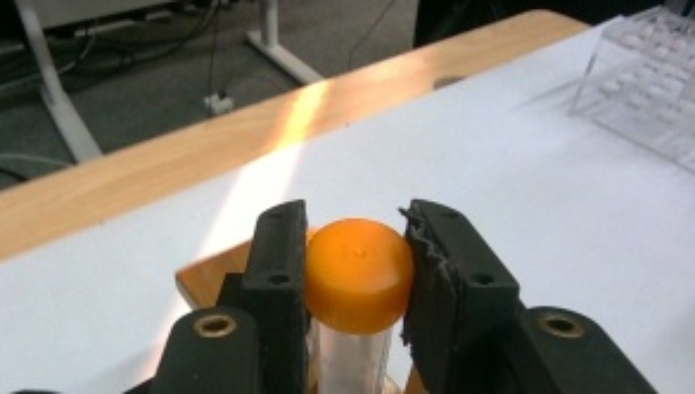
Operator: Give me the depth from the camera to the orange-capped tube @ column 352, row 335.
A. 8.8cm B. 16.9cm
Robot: A.
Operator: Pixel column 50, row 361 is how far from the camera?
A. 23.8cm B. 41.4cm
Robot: A.
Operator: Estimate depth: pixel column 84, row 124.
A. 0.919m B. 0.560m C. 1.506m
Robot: C.
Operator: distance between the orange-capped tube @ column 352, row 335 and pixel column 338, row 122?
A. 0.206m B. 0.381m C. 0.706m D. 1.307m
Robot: B.
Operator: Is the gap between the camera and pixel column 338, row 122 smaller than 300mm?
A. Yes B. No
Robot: B.
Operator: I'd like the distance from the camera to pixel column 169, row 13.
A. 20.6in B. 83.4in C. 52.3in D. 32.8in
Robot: B.
